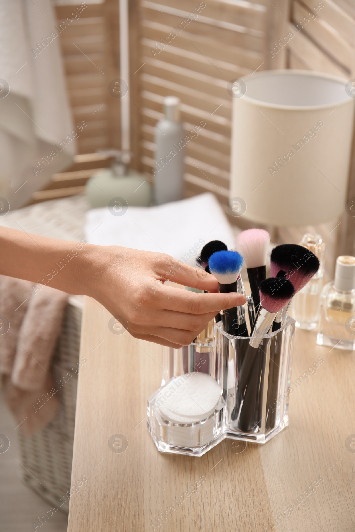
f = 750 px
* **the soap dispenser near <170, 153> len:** 18 centimetres.
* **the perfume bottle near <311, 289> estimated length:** 10 centimetres.
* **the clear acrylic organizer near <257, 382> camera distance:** 66 centimetres.
